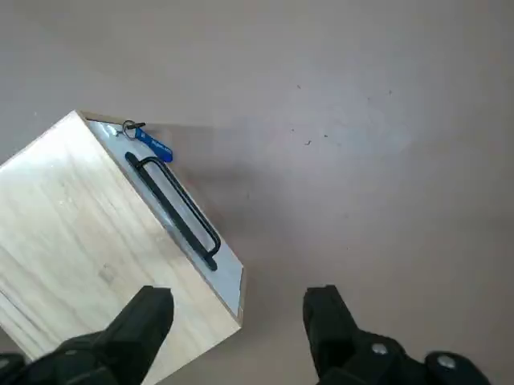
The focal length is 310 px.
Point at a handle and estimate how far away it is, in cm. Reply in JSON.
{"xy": [138, 164], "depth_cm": 42.3}
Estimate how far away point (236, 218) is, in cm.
60.1
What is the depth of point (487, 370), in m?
0.645
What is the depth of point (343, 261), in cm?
61.2
